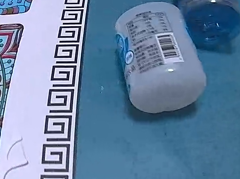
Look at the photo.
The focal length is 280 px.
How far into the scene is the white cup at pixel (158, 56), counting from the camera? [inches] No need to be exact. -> about 7 inches
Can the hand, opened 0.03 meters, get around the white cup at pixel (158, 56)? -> no
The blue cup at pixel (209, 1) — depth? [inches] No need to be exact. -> about 9 inches
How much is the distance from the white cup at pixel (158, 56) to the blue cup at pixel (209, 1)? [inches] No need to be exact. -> about 3 inches
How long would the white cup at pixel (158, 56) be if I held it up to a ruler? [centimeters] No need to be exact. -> about 9 centimeters
